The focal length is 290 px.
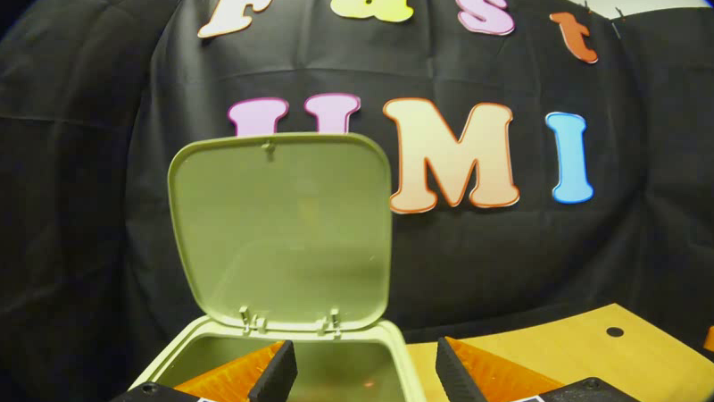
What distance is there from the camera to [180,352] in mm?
168

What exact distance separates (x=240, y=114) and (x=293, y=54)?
0.660 feet

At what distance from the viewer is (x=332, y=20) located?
0.568 m

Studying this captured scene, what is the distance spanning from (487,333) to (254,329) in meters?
0.704

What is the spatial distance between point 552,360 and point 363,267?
52.8 cm

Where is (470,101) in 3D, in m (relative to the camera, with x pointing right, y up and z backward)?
(0.265, 0.268, -0.587)

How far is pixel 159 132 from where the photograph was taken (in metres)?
0.577

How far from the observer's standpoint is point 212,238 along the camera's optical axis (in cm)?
20.9

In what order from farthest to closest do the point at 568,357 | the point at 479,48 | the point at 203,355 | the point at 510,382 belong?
the point at 479,48 → the point at 568,357 → the point at 203,355 → the point at 510,382

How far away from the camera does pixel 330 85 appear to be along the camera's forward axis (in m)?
0.573

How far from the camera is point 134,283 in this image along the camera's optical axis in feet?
1.835

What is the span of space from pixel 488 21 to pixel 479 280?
31.60 inches

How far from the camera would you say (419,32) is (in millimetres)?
576

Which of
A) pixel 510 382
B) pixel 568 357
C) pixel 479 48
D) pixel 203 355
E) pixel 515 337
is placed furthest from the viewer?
pixel 479 48

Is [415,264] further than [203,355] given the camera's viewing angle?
Yes

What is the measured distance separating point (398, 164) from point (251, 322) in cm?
45.8

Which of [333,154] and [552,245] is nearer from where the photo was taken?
[333,154]

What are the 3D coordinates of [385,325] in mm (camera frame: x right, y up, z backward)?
(25, -129, -233)

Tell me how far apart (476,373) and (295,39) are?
2.415ft

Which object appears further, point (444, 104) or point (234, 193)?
point (444, 104)

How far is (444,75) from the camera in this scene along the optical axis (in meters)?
0.585

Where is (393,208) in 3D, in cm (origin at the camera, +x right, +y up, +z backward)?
(7.6, -1.8, -59.2)

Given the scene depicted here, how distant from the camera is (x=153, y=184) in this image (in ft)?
1.918
